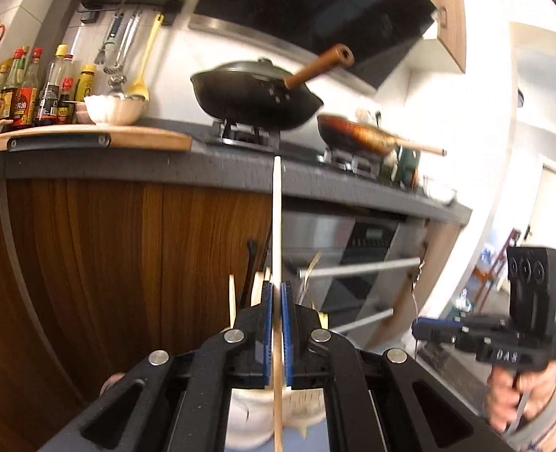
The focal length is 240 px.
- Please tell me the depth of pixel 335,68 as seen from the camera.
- 12 inches
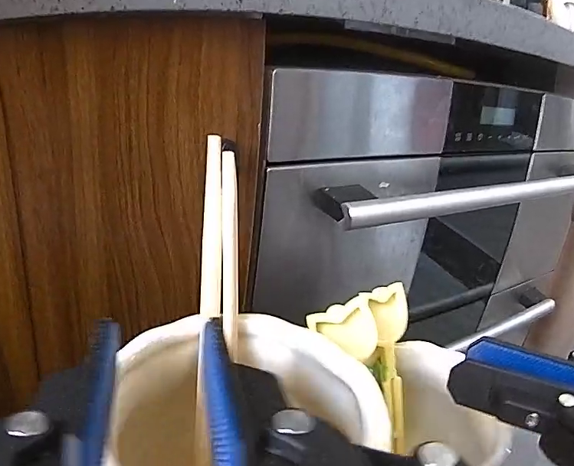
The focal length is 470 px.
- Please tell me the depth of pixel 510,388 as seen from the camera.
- 6 inches
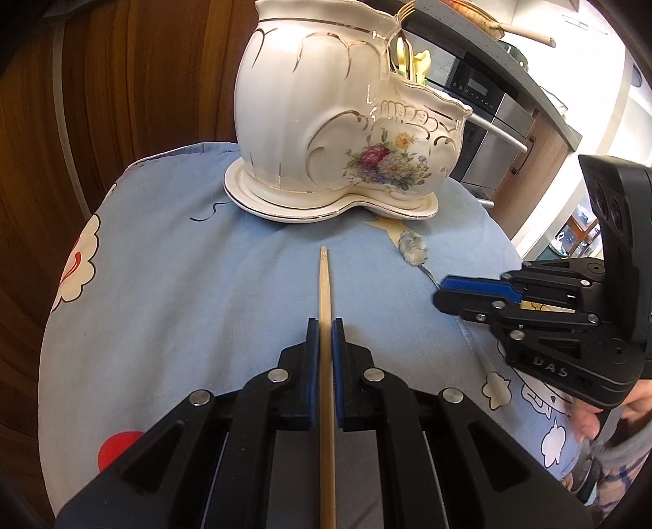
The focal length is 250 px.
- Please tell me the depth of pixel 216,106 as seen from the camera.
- 12 inches
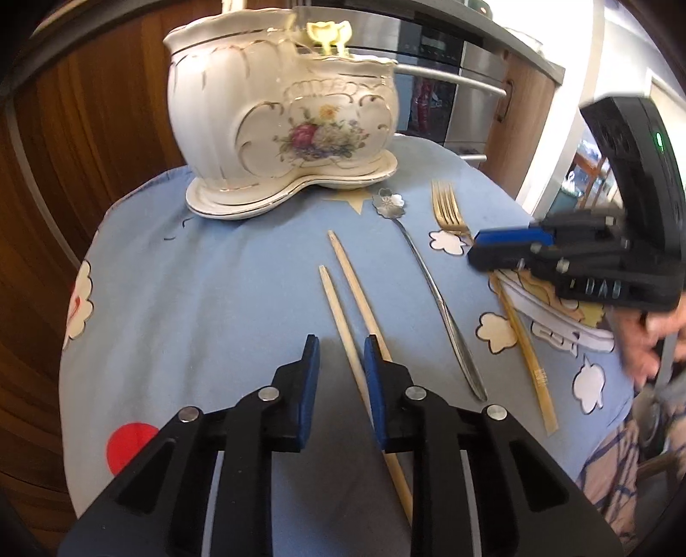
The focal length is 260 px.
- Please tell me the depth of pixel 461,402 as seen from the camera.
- 4 inches
